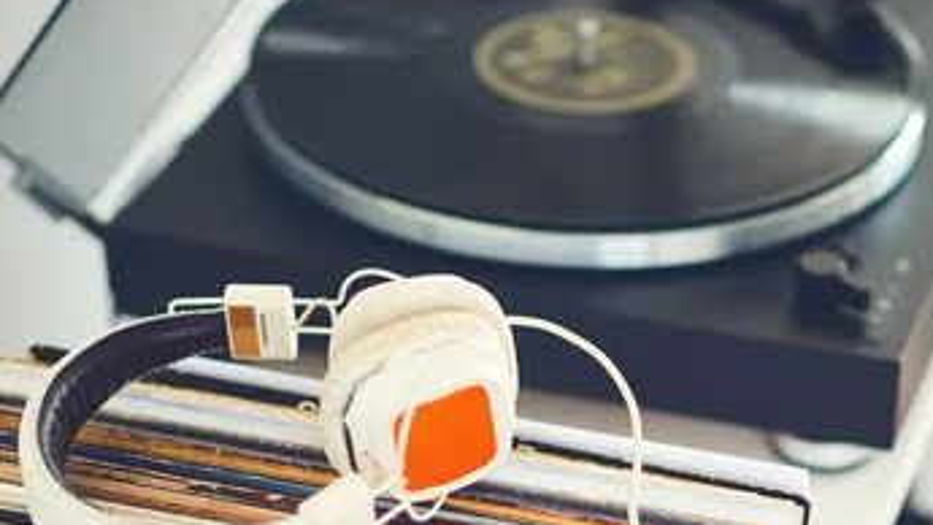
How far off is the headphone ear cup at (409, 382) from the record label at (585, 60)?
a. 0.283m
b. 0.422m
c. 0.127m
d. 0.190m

b. 0.422m

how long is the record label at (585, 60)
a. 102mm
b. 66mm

a. 102mm

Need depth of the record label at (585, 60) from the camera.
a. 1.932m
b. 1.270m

b. 1.270m

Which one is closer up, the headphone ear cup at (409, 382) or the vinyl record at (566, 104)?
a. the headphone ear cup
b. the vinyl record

a. the headphone ear cup

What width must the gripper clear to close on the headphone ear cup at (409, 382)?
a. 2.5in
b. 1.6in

a. 2.5in

